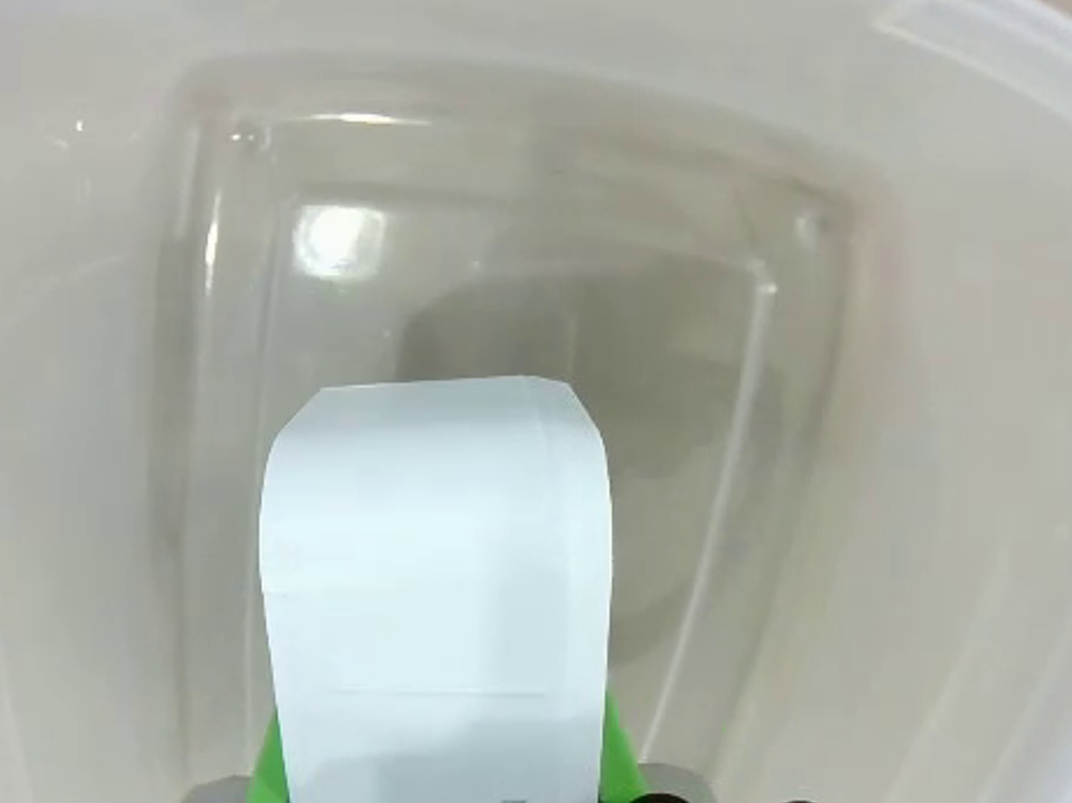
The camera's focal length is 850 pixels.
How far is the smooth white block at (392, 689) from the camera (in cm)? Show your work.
Physical size: about 4.2 cm
Endpoints: (276, 689), (603, 689)
Apparent size = 603 - 276 = 327 px
Depth = focal length * physical size / apparent size = 850 * 4.2 / 327 = 10.9 cm
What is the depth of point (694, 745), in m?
0.231
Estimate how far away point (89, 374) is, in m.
0.212
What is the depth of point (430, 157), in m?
0.182
